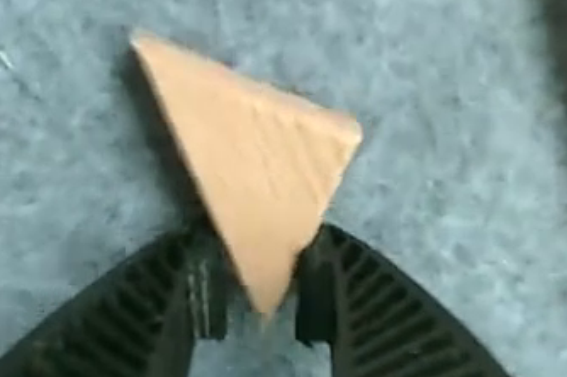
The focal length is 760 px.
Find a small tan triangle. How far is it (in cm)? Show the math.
Position in the image: (267, 155)
Edges: (194, 178), (334, 112)
Apparent size = √((334 − 194)² + (178 − 112)²) = 155 px
Physical size ≈ 2.2 cm
Depth = focal length × physical size / apparent size = 760 × 2.2 / 155 = 10.8 cm
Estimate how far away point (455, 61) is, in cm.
11.3
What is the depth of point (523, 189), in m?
0.117
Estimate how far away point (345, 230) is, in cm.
11.9
